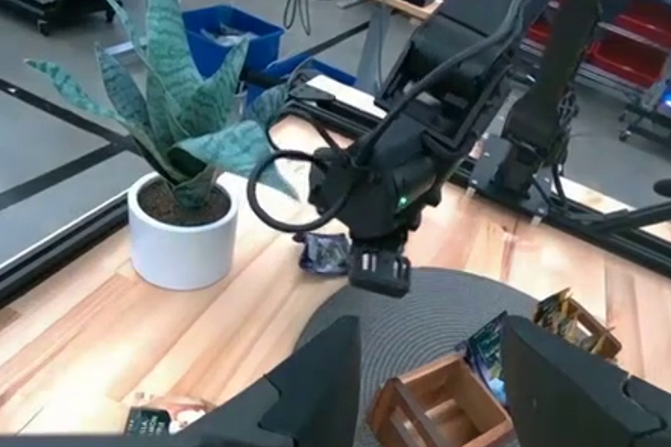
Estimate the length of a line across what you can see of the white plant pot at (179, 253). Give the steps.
Actual span ≈ 8.9 cm
Edges: (129, 228), (233, 238)
Apparent span = √((233 − 129)² + (238 − 228)²) = 104 px
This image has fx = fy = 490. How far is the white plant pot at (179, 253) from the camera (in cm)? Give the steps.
Distance = focal length × actual span ÷ apparent span = 490 × 8.9 ÷ 104 = 41.9 cm
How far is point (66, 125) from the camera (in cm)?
207.3
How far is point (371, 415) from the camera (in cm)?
40.1
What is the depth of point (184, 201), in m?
0.432
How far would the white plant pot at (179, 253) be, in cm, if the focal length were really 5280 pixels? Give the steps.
Distance = focal length × actual span ÷ apparent span = 5280 × 8.9 ÷ 104 = 451.8 cm
